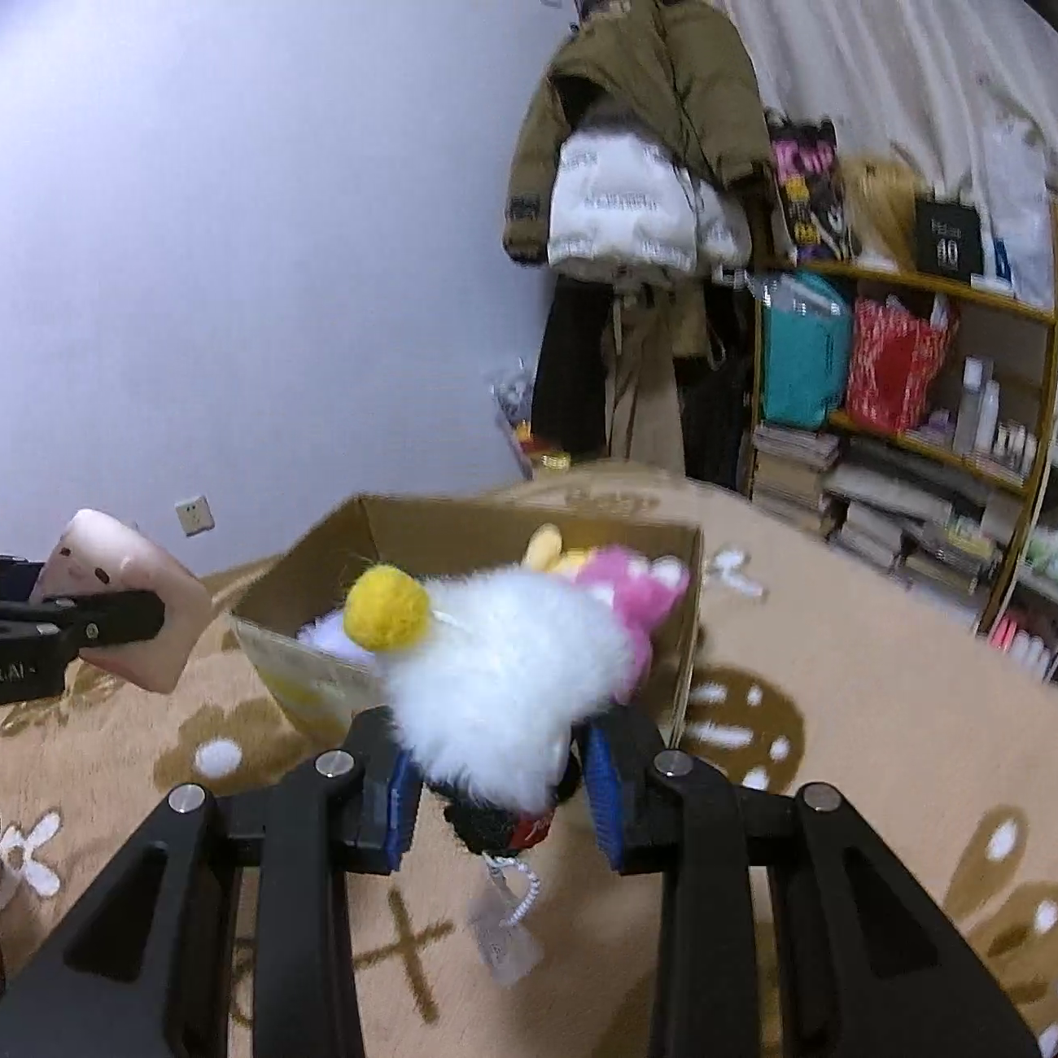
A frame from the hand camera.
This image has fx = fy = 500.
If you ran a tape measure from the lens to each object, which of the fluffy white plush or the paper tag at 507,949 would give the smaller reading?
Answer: the fluffy white plush
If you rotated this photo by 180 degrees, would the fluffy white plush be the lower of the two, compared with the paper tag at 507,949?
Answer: yes
